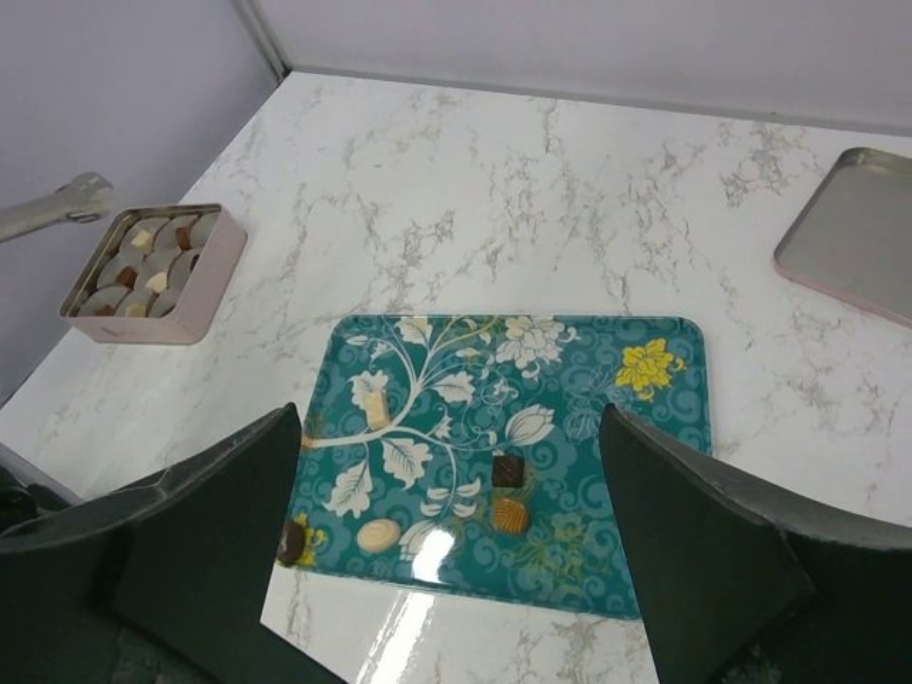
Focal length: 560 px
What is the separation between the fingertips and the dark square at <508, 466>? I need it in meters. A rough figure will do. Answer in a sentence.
From the end effector fingertips to the dark square at <508, 466> it is 0.35 m.
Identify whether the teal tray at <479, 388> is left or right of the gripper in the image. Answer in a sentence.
To grasp the teal tray at <479, 388>, the jaws have to slide right.
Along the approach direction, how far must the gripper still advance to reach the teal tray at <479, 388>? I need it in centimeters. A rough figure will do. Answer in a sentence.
Along where the gripper points, the separation between its tips and the teal tray at <479, 388> is 24 cm.
